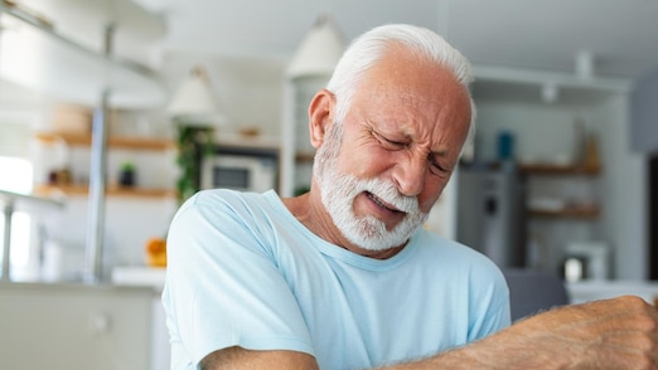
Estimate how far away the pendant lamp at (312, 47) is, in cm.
320.3
